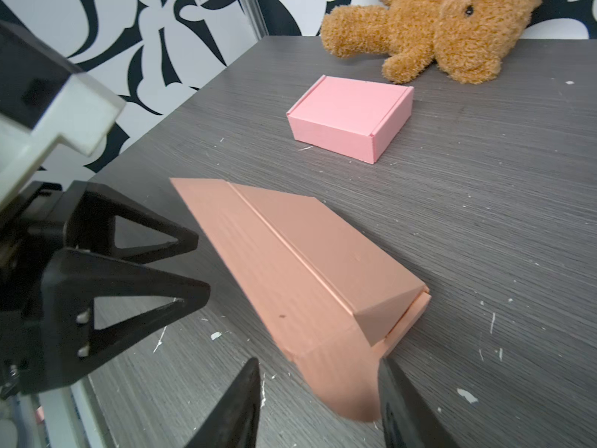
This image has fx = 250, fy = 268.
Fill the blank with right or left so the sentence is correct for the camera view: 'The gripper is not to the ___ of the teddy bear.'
right

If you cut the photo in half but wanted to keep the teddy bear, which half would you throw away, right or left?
left

